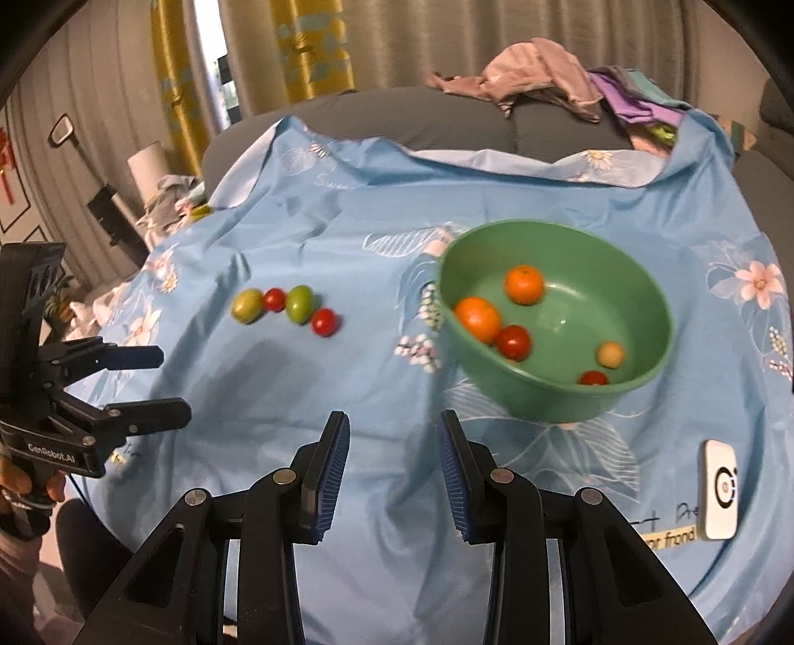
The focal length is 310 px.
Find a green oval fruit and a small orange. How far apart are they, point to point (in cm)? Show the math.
Green oval fruit: pixel (298, 298), depth ≈ 31.0 cm
Small orange: pixel (481, 319), depth ≈ 25.0 cm
Offset across the image ≈ 17.6 cm
Depth offset = 31.0 − 25.0 = 6.0 cm
Distance = √(offset across the image² + depth offset²) = √(17.6² + 6.0²) = 18.6 cm
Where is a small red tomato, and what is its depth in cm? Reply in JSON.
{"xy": [514, 343], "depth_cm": 24.4}
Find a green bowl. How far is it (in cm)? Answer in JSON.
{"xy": [599, 296], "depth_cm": 26.5}
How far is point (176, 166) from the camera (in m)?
0.90
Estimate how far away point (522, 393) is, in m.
0.18
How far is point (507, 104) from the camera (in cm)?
45.7
